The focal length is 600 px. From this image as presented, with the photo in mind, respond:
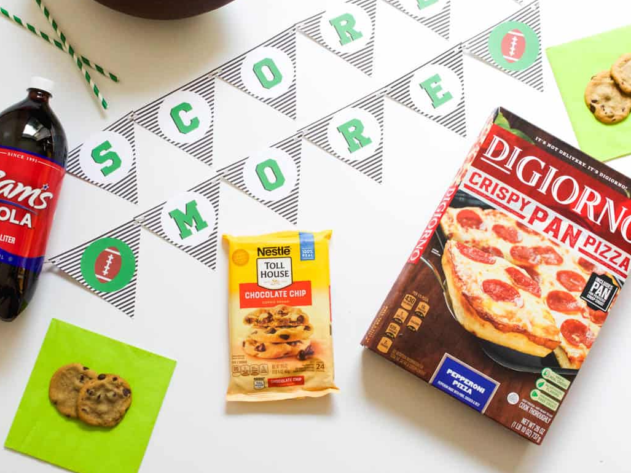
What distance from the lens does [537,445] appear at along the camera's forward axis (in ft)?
3.32

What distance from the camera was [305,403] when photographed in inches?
38.9

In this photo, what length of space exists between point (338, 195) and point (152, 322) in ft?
1.23

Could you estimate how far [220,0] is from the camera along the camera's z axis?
925mm

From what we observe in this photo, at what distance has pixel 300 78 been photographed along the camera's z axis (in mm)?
1037

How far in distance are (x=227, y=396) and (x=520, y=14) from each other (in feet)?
2.76

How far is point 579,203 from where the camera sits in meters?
0.97

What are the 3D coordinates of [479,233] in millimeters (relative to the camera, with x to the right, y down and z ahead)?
(260, -5, 952)

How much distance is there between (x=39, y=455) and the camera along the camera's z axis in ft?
3.07

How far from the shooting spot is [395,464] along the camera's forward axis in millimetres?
995

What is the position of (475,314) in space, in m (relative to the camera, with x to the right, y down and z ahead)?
(0.25, 0.12, 0.93)

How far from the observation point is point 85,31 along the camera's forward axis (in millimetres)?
1004

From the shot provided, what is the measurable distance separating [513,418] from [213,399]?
481 mm

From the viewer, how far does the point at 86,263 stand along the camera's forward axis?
0.98 m

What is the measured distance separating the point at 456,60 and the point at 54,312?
0.81 meters

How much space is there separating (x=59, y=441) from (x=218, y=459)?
9.9 inches

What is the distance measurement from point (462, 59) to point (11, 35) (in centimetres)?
77

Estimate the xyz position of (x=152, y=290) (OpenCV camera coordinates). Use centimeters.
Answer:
(-27, 9, 98)
